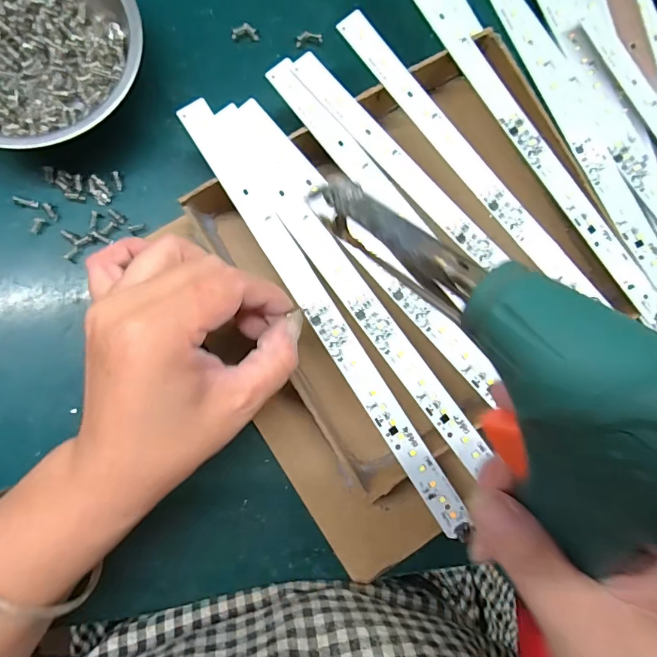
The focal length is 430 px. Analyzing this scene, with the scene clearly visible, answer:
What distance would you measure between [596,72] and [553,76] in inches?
1.11

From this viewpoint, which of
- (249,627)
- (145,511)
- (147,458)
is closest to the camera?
(147,458)

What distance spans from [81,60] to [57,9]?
3.3cm

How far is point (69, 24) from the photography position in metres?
0.27

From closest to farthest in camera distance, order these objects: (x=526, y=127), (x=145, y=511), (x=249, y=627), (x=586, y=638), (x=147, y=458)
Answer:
(x=586, y=638), (x=147, y=458), (x=145, y=511), (x=249, y=627), (x=526, y=127)

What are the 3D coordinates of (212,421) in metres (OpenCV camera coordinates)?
(-0.049, 0.040, 0.182)

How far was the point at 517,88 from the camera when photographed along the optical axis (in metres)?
0.27

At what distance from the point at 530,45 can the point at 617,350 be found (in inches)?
11.45

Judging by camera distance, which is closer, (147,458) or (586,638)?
(586,638)

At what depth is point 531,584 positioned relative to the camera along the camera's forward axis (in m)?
0.14

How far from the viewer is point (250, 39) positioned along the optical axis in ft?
0.95

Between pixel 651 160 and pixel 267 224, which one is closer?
pixel 267 224

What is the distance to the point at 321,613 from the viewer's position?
0.22 meters

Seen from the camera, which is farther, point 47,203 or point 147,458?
point 47,203

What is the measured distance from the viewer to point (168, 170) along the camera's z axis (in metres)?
0.28

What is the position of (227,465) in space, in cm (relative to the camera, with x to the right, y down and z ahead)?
(-6.3, 8.5, 26.5)

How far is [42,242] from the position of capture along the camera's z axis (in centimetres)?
27.0

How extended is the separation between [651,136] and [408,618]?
338mm

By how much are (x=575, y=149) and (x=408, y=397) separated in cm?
21.2

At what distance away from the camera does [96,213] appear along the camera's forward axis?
0.27m

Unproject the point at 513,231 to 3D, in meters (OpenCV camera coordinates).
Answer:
(0.111, -0.058, 0.256)

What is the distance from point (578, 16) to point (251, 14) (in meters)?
0.23

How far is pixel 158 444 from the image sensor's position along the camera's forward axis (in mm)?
170
